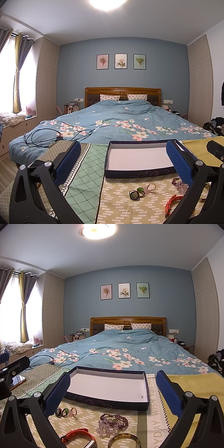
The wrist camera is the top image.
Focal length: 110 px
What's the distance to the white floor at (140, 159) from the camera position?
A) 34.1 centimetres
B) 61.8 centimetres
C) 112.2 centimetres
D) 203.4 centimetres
A
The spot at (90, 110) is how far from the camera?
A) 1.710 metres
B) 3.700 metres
A
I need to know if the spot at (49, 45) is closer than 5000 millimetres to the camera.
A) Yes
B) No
A
